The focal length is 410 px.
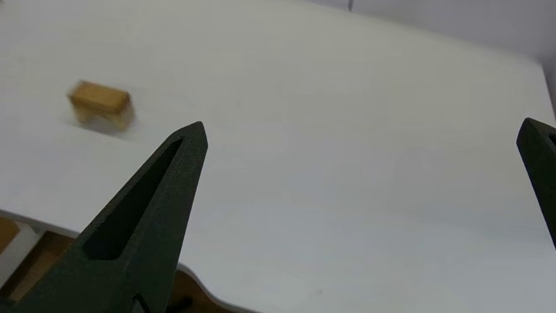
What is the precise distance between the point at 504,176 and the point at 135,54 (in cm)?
55.2

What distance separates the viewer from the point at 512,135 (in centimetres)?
56.6

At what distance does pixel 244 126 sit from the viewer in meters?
0.54

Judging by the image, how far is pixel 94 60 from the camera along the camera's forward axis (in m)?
0.61

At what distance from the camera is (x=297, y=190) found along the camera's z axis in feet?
1.56

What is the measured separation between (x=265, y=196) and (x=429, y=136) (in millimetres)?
251

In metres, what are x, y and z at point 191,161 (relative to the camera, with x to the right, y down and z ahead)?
(-0.023, 0.001, 0.116)

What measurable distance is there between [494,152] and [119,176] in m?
0.48

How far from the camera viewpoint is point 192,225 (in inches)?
17.18

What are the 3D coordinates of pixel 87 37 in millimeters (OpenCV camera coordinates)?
(-285, -181, 646)

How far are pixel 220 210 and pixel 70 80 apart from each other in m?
0.30

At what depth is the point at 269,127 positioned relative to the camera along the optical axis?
21.36 inches

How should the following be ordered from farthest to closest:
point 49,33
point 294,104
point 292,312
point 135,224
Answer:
1. point 49,33
2. point 294,104
3. point 292,312
4. point 135,224

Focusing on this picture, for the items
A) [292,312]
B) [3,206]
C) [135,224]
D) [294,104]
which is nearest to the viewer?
[135,224]

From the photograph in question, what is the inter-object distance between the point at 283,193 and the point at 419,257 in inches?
6.56

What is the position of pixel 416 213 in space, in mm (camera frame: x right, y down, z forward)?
(163, 67, 462)

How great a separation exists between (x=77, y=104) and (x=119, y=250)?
18.16 inches

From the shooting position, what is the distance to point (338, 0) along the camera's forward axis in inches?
29.70

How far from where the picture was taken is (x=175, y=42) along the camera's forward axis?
0.66 meters

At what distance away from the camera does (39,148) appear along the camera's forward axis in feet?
1.62

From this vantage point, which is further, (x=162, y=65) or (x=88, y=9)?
(x=88, y=9)

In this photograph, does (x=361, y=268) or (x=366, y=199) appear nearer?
(x=361, y=268)

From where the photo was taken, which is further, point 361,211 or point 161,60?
point 161,60
